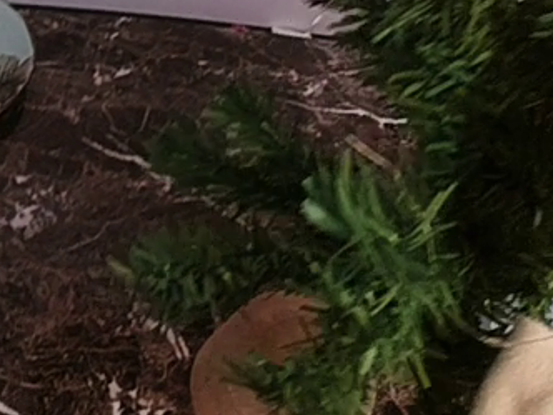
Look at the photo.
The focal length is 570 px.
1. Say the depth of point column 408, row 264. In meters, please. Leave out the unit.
0.164
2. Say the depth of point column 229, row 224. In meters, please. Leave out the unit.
0.450
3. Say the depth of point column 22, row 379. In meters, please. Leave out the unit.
0.298
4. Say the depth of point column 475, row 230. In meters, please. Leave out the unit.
0.172
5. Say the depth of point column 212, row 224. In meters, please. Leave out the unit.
0.442
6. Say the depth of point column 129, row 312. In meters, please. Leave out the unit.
0.361
